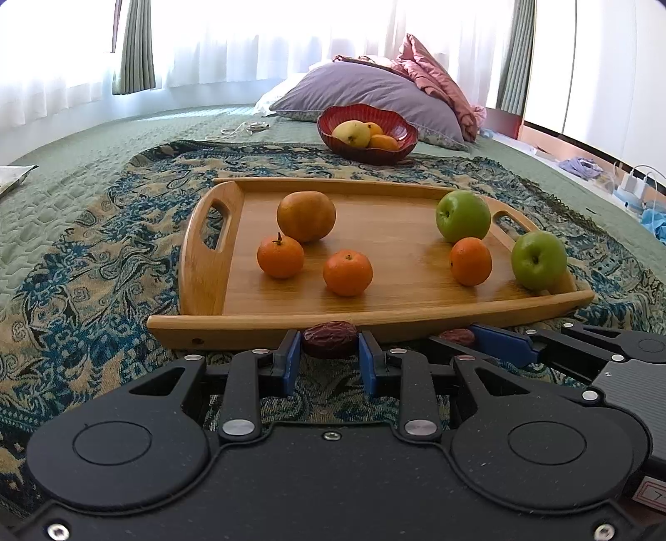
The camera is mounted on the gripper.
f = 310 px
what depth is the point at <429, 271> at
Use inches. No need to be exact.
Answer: 10
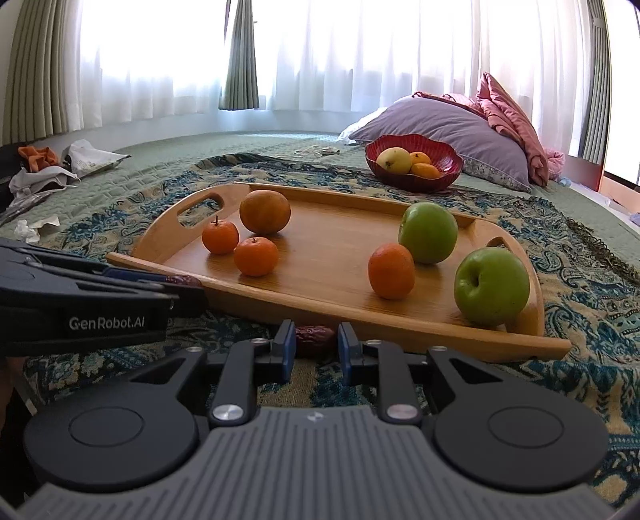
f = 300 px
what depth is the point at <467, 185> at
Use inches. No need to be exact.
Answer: 27
